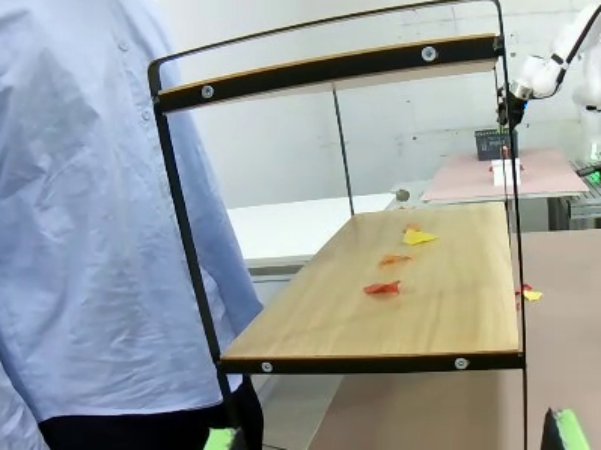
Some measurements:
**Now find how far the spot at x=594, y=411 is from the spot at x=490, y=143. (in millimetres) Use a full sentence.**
The vector from the spot at x=490, y=143 to the spot at x=594, y=411 has a length of 2137 millimeters.

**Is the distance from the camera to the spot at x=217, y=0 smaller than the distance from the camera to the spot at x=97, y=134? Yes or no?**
No

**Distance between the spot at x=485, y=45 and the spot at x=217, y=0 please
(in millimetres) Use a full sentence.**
The Euclidean distance from the spot at x=485, y=45 to the spot at x=217, y=0 measures 2298 millimeters.

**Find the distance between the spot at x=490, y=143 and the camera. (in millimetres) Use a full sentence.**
The range from the camera to the spot at x=490, y=143 is 2420 millimeters.

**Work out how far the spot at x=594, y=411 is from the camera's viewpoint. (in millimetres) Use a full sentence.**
In camera coordinates, the spot at x=594, y=411 has a depth of 449 millimeters.

